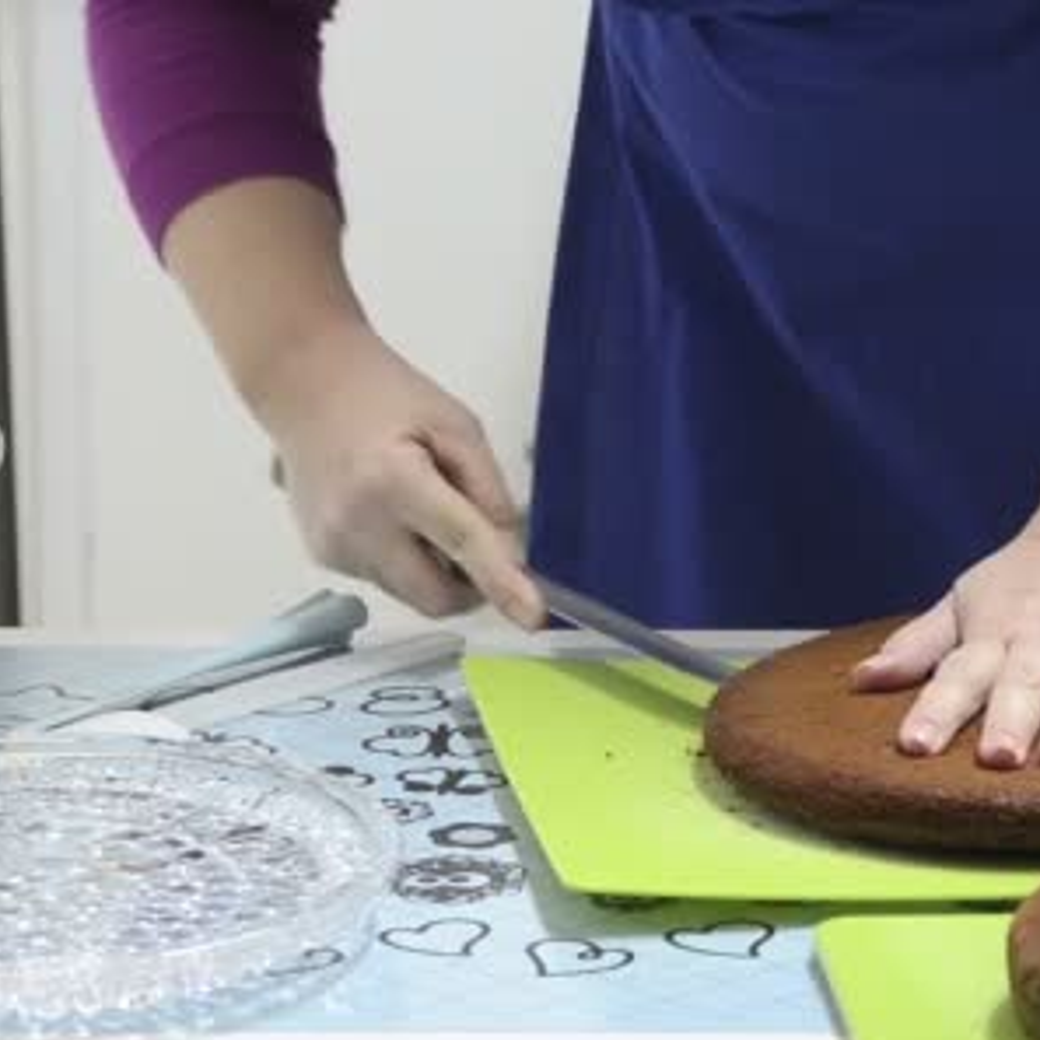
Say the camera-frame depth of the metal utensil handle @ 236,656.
1.50 m

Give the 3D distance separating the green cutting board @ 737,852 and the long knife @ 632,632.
0.21 m

